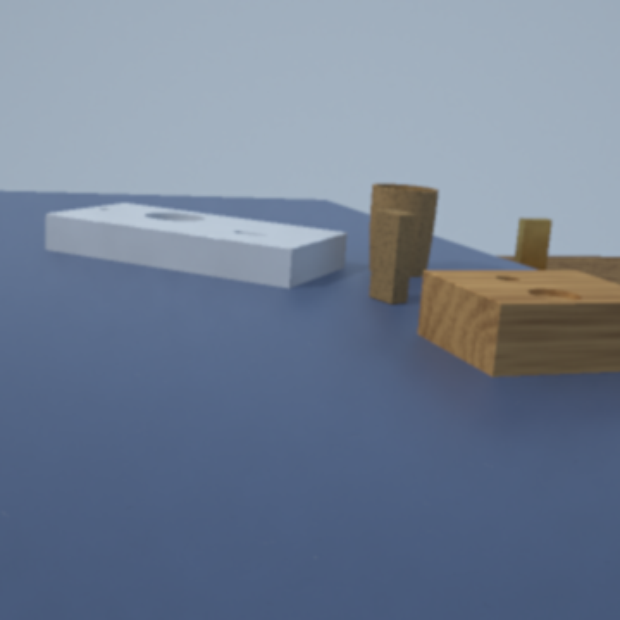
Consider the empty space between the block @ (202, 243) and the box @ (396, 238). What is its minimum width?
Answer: 5.7 centimeters
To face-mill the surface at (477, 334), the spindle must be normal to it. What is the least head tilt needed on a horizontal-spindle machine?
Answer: 0°
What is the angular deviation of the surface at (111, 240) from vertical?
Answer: 0°
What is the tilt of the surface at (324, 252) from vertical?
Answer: 0°
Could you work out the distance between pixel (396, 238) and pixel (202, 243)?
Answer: 15.0 centimeters
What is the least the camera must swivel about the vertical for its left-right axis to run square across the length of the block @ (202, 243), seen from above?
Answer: 67°
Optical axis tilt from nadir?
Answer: 77°
